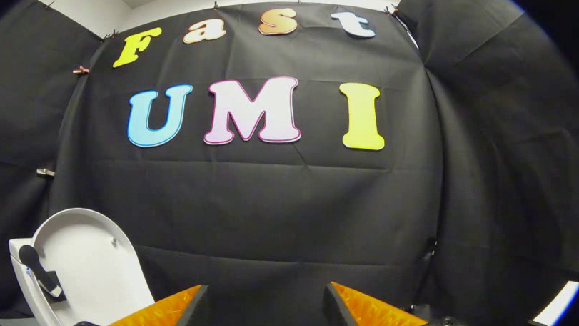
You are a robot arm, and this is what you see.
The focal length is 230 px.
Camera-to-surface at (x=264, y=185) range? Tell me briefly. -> About 0.807 m from the camera.
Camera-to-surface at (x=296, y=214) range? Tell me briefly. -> About 0.773 m from the camera.
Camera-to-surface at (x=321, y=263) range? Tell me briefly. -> About 0.716 m from the camera.
